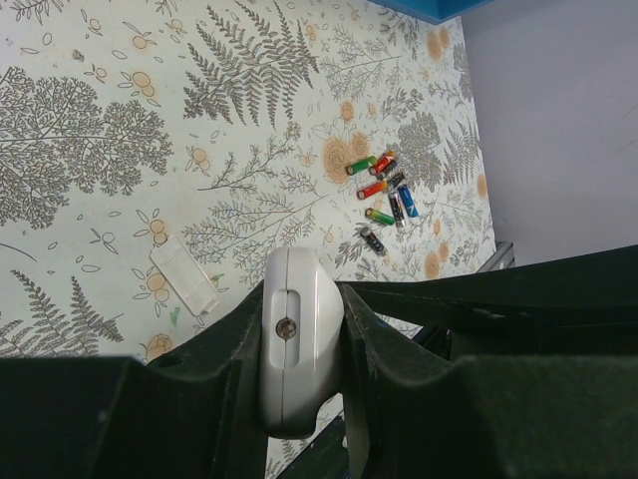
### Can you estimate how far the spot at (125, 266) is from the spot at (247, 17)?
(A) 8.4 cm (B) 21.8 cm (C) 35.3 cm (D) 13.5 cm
B

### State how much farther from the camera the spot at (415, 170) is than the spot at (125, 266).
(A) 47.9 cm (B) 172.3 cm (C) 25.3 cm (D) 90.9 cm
C

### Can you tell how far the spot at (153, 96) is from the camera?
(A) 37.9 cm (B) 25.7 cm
B

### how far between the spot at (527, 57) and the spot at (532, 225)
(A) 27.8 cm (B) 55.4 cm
A

